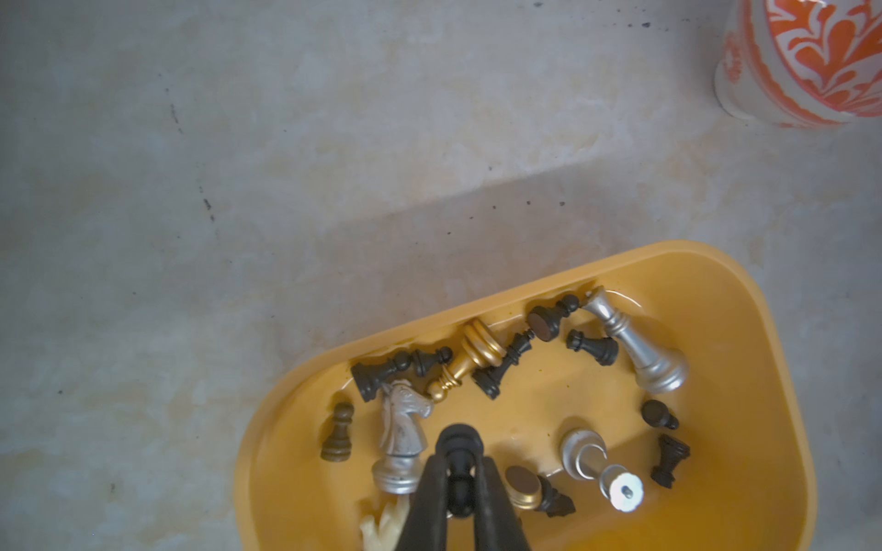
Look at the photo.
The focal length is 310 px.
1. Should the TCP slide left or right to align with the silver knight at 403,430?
The silver knight at 403,430? left.
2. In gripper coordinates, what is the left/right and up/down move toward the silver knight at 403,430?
You'd move 2.4 cm left and 5.0 cm down.
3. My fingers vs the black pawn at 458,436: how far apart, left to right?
0.3 cm right, roughly.
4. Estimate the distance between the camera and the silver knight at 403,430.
Estimated at 16.5 cm.
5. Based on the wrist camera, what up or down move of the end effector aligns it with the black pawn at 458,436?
Target offset 0.6 cm up.
